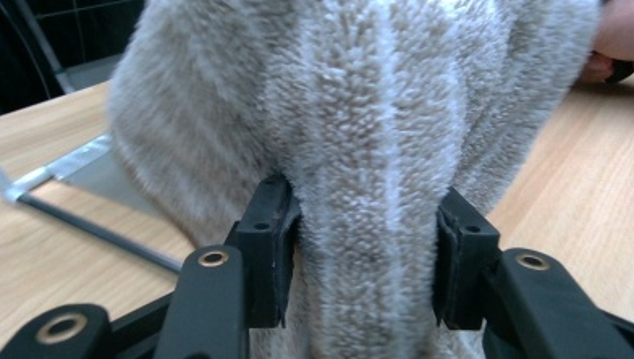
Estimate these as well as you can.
[request] Estimate the distance from the camera to the spot at pixel (x=112, y=256). [inches] Answer in JSON.
[reply] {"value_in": 8.4}
[request] Identify the one closer to the camera: the fluffy striped towel at pixel (x=355, y=126) or the spot at pixel (x=65, y=149). Answer in JSON.
[reply] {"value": "fluffy striped towel at pixel (x=355, y=126)"}
[request] farther from camera: the spot at pixel (x=363, y=73) or the spot at pixel (x=206, y=311)? Answer in JSON.
[reply] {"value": "spot at pixel (x=363, y=73)"}
[request] Would you say the spot at pixel (x=91, y=7) sits under 30 inches away from the camera? Answer in JSON.
[reply] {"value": false}
[request] Kindly provide the distance between the spot at pixel (x=363, y=73) and the fluffy striped towel at pixel (x=355, y=126). [inches] Answer in JSON.
[reply] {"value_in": 0.5}
